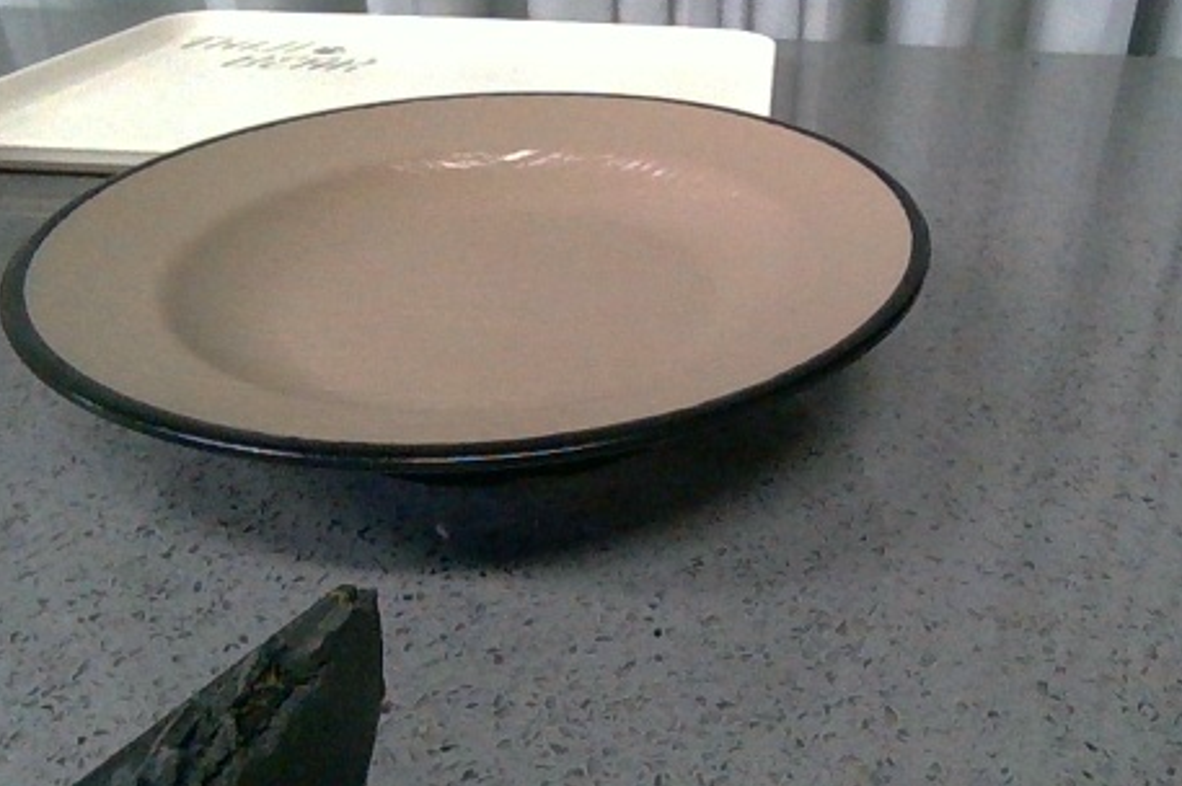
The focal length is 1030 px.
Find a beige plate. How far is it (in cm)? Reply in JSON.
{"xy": [474, 259], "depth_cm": 31.0}
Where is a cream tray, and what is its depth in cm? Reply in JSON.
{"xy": [254, 76], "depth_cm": 58.2}
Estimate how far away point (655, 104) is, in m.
0.347
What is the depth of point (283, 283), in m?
0.289
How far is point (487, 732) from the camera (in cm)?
18.2
